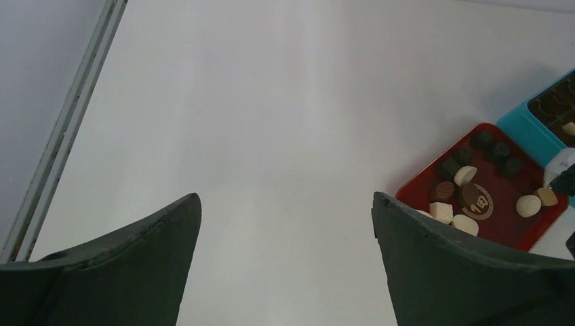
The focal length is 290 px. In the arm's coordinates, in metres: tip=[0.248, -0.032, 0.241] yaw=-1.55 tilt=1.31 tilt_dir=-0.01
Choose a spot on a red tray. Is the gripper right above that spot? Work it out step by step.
Red tray: at (516, 231)
Going straight down, the gripper lands at: (268, 257)
Error right in the picture ≈ 0.351 m
Error up in the picture ≈ 0.038 m
Picture right, in the arm's axes = (cos(yaw), sin(yaw)) = (cos(-1.55), sin(-1.55)) = (0.021, -1.000)
Picture up, in the arm's axes = (-sin(yaw), cos(yaw)) = (1.000, 0.021)
Move = error right × picture right + error up × picture up = 0.351 × (0.021, -1.000) + 0.038 × (1.000, 0.021) = (0.045, -0.350) m
Target = tip + move = (0.248, -0.032) + (0.045, -0.350) = (0.293, -0.382) m
Distance to move = √(0.045² + (-0.350)²) = 0.353 m
Lined up (within 0.02 m)? 0.353 ≥ 0.02, so no
